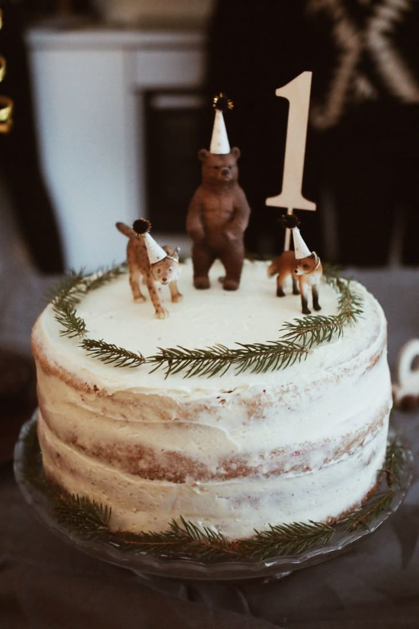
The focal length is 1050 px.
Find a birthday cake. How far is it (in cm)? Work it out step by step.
Position in the image: (214, 378)
Endpoints: (38, 365), (390, 391)
Apparent size = √((390 - 38)² + (391 - 365)²) = 353 px
Actual size ≈ 21.2 cm
Depth = focal length · actual size / apparent size = 1050 · 21.2 / 353 = 63.1 cm
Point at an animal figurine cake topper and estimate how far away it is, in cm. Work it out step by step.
Position in the image: (218, 209)
Endpoints: (222, 94), (224, 288)
Apparent size = √((224 - 222)² + (288 - 94)²) = 194 px
Actual size ≈ 12.9 cm
Depth = focal length · actual size / apparent size = 1050 · 12.9 / 194 = 69.8 cm
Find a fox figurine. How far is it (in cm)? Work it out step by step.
Position in the image: (299, 276)
Endpoints: (280, 254), (320, 309)
Apparent size = √((320 - 280)² + (309 - 254)²) = 68 px
Actual size ≈ 4.3 cm
Depth = focal length · actual size / apparent size = 1050 · 4.3 / 68 = 66.4 cm
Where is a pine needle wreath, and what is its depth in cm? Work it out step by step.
Position in the image: (217, 352)
Endpoints: (61, 330), (340, 335)
Apparent size = √((340 - 61)² + (335 - 330)²) = 279 px
Actual size ≈ 16.7 cm
Depth = focal length · actual size / apparent size = 1050 · 16.7 / 279 = 62.8 cm
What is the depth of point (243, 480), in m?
0.614
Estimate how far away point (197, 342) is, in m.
0.636
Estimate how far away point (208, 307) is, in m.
0.688
